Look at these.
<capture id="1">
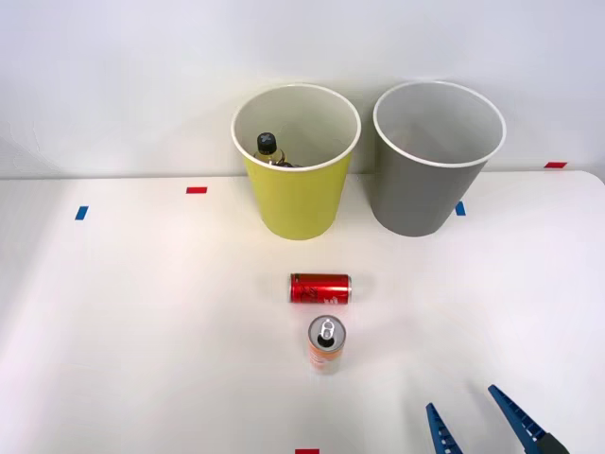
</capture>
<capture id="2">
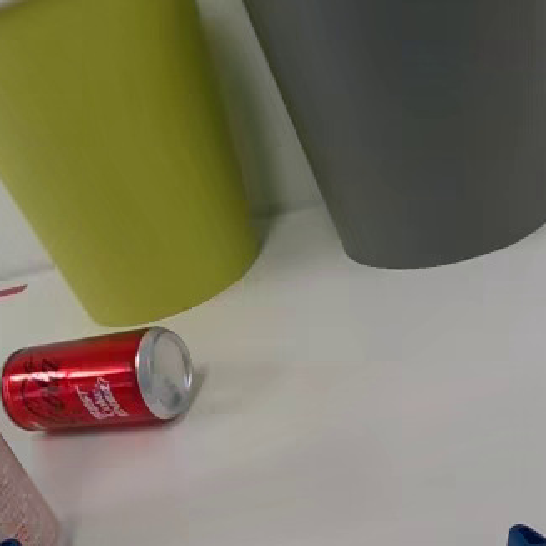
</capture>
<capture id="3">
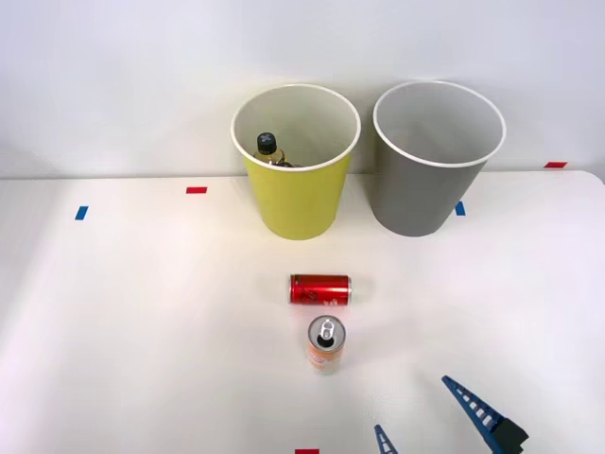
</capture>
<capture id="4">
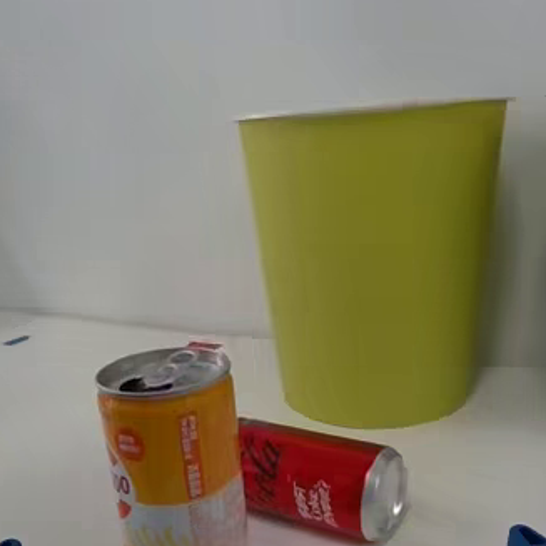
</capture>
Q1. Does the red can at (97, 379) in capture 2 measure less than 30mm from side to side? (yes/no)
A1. No.

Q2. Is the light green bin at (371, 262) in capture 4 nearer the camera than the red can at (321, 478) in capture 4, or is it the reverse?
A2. The red can, I think.

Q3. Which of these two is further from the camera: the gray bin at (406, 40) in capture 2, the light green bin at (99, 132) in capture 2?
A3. The light green bin is further.

